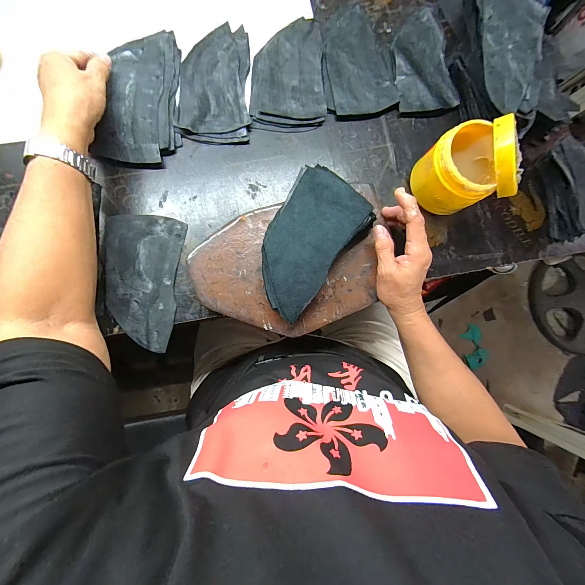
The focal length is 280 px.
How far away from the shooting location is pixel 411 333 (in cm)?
35.7

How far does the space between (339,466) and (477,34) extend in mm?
560

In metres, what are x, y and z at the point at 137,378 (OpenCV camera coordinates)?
(-0.573, 0.318, 1.020)

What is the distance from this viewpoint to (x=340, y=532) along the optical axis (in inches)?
6.44

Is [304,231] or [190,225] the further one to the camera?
[190,225]

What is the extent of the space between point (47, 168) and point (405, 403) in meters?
0.414

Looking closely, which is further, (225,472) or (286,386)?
(286,386)

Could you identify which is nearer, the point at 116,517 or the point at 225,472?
the point at 116,517

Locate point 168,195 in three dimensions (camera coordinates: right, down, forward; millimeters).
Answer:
(-168, -131, 374)

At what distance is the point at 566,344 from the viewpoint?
3.817 ft

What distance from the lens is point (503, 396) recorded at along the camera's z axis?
1.122 meters

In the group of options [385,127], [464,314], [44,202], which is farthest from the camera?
[464,314]

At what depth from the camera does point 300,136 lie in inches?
15.80

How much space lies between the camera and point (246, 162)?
390 mm

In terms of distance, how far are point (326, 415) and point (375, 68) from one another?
0.485 metres

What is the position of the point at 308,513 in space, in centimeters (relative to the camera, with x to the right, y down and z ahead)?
(1.0, 14.0, 17.4)

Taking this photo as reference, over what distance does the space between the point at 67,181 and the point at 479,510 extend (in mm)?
438

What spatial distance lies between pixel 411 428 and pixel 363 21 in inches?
22.08

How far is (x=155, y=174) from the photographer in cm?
37.4

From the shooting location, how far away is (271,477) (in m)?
0.196

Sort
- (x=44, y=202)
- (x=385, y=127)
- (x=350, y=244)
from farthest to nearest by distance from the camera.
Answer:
1. (x=385, y=127)
2. (x=350, y=244)
3. (x=44, y=202)

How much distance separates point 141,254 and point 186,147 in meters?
0.162

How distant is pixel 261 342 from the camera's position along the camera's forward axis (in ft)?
1.774
